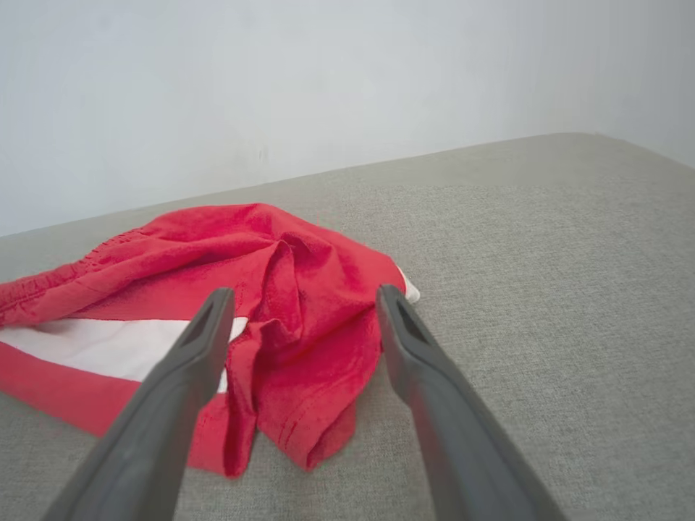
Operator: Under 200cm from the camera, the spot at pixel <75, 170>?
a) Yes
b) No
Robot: a
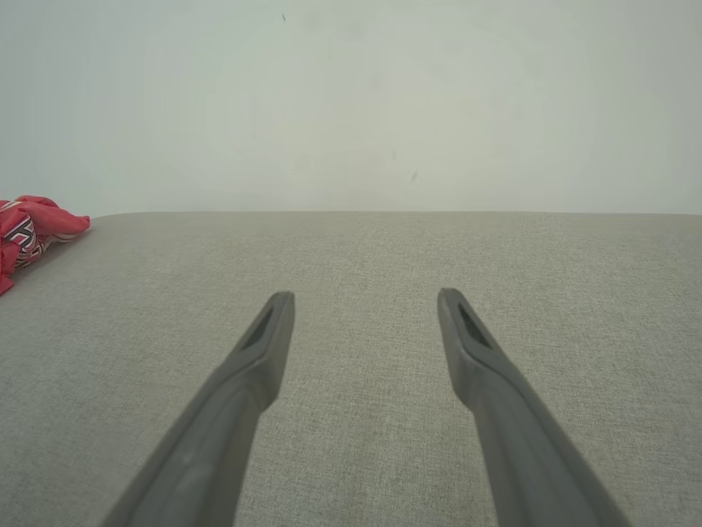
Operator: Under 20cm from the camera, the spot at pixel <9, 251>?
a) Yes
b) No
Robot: b
